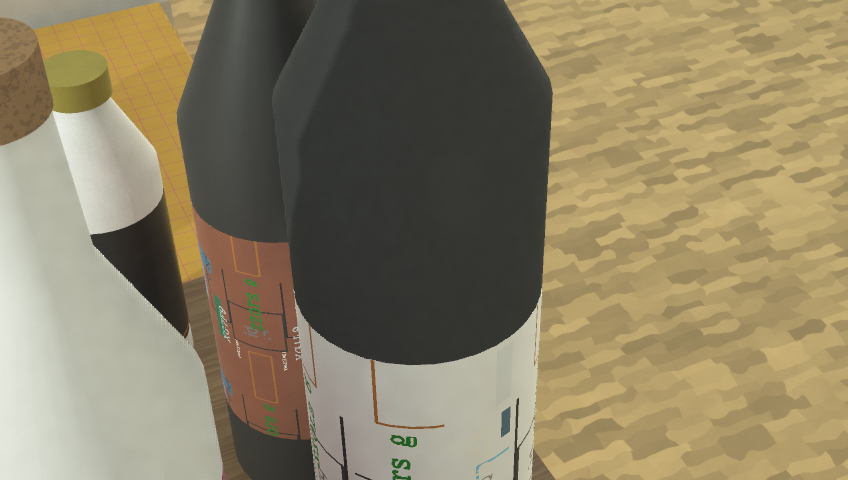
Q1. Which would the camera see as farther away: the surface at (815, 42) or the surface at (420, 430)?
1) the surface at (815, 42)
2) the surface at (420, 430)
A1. 1) the surface at (815, 42)

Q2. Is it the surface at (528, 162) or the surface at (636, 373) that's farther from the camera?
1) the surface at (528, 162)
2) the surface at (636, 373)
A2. 2) the surface at (636, 373)

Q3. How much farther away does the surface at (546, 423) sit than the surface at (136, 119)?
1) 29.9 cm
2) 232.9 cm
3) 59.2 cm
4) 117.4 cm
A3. 3) 59.2 cm

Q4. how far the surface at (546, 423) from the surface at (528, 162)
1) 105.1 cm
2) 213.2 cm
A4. 1) 105.1 cm

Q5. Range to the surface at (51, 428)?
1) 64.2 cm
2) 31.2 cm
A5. 2) 31.2 cm

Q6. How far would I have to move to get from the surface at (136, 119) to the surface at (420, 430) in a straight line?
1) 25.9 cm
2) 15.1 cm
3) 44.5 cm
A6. 3) 44.5 cm

